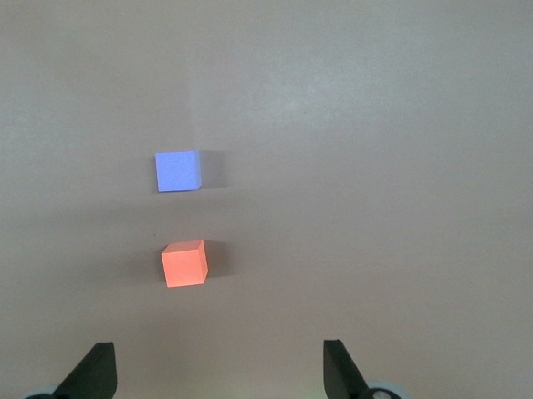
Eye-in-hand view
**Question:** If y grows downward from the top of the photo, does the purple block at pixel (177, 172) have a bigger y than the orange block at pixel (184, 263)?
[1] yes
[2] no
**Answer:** 2

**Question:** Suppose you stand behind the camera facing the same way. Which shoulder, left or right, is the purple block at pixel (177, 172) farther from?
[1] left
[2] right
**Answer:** 2

